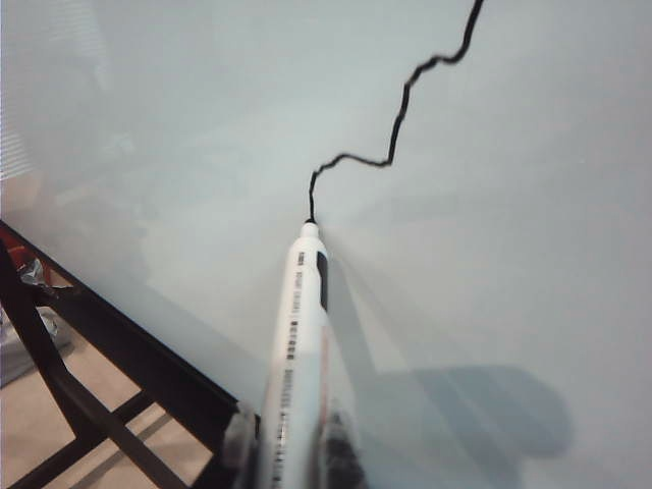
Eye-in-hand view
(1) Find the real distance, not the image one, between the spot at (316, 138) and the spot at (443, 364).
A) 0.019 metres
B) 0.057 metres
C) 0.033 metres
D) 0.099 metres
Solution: D
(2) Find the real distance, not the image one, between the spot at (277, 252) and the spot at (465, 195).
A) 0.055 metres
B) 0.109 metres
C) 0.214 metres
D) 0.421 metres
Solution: B
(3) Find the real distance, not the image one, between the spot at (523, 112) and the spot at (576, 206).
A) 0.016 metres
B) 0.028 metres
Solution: B
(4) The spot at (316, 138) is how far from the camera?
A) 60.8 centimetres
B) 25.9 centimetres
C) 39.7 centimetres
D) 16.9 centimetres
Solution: D
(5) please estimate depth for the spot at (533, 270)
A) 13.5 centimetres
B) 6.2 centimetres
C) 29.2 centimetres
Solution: A
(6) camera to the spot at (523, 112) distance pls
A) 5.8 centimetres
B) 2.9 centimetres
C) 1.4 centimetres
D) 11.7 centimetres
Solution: D
